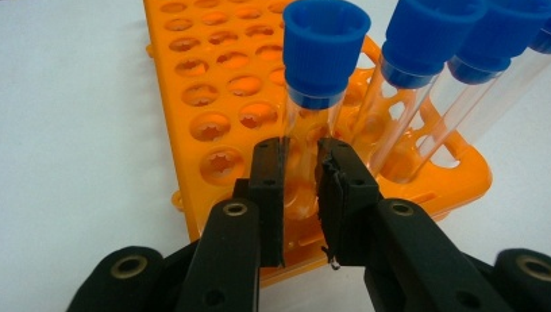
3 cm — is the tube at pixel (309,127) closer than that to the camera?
No
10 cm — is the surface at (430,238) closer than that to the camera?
Yes
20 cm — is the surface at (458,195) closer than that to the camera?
Yes
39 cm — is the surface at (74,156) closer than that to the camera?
Yes
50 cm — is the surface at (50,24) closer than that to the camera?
Yes
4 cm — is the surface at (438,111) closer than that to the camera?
No
